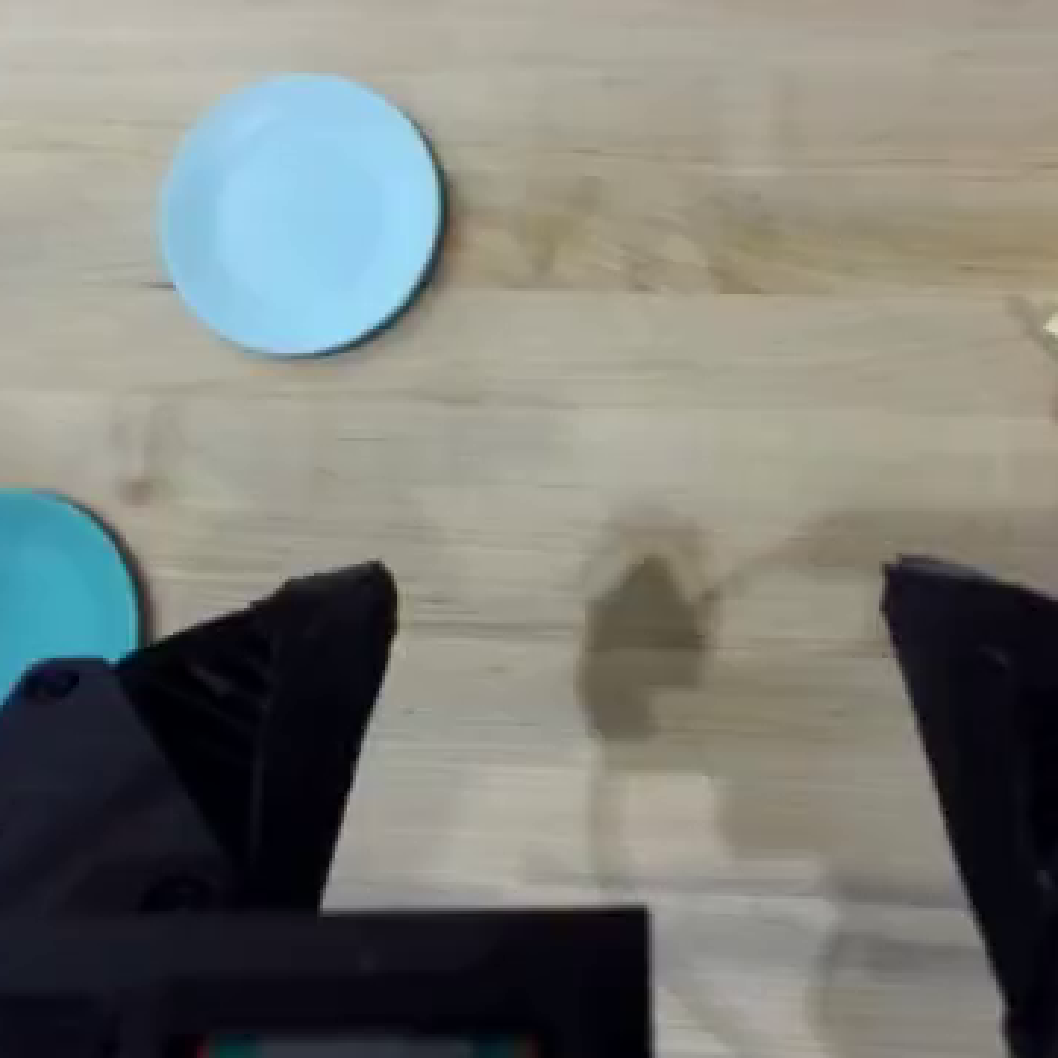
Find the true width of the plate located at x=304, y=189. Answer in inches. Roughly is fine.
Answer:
Something like 4 in.
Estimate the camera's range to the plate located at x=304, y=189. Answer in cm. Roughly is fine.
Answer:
About 43 cm from the camera.
